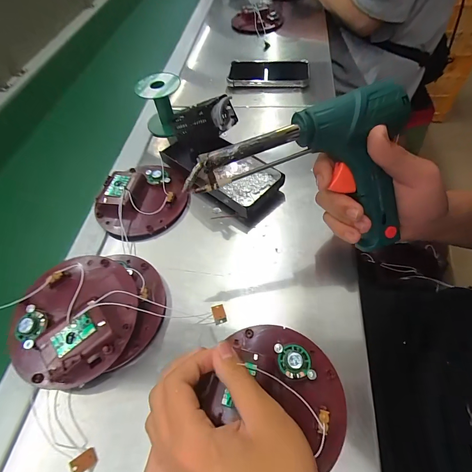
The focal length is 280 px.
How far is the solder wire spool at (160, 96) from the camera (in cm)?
46.1
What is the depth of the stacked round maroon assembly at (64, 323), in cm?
27.4
